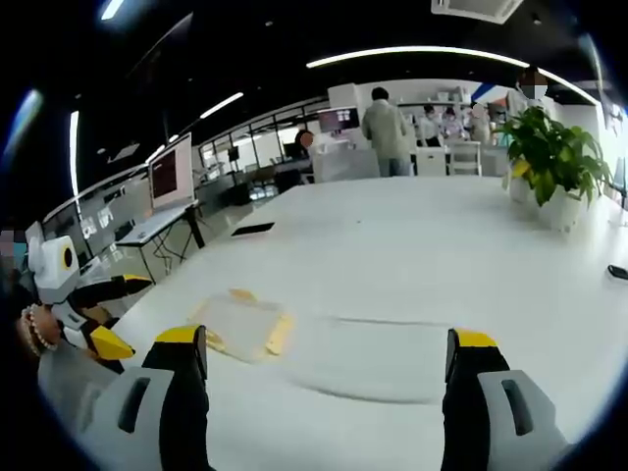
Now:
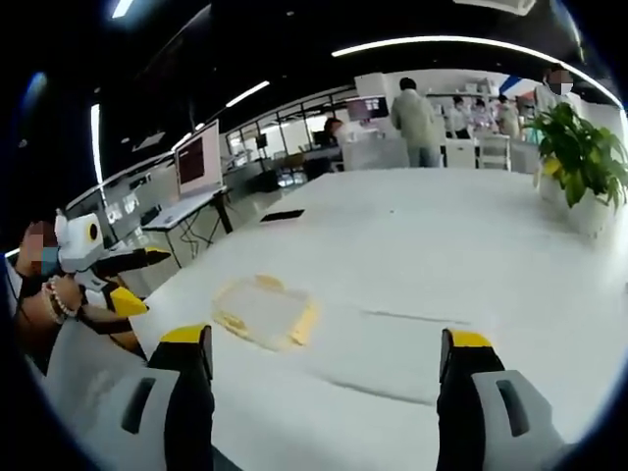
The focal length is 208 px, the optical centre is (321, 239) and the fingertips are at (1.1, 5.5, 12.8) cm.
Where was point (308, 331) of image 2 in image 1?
[282, 341]
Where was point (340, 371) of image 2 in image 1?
[318, 378]
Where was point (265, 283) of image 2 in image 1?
[239, 296]
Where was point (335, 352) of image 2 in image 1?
[310, 360]
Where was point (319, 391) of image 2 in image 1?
[299, 398]
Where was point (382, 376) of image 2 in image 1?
[358, 380]
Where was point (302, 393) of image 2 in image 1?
[282, 402]
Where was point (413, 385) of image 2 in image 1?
[390, 387]
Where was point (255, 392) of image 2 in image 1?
[236, 404]
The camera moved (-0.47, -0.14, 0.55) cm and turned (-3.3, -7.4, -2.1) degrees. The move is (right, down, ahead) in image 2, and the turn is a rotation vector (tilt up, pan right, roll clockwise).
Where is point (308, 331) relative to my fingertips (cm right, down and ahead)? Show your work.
Same point in image 1: (282, 341)
Lens distortion: small
Corrected for the turn = (282, 341) rotated by (3.3, 7.4, 2.1) degrees = (307, 324)
Parallax in y = 324 - 331 = -7 px, too small to triangulate
Depth ≈ 25.6 cm
Right of the camera ≈ -1.7 cm
Down from the camera ≈ 12.2 cm
Offset = (right, down, depth) - fingertips = (-1.7, 12.2, 25.6) - (1.1, 5.5, 12.8) = (-2.8, 6.7, 12.8) cm
Between the fingers? no
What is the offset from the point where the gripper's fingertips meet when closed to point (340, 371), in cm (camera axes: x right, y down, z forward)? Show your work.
Same point in image 1: (318, 378)
Lens distortion: too large to triangulate
Depth ≈ 19.5 cm
Right of the camera ≈ 2.2 cm
Down from the camera ≈ 14.6 cm
Offset = (right, down, depth) - fingertips = (2.2, 14.6, 19.5) - (1.1, 5.5, 12.8) = (1.1, 9.1, 6.7) cm
Between the fingers? no
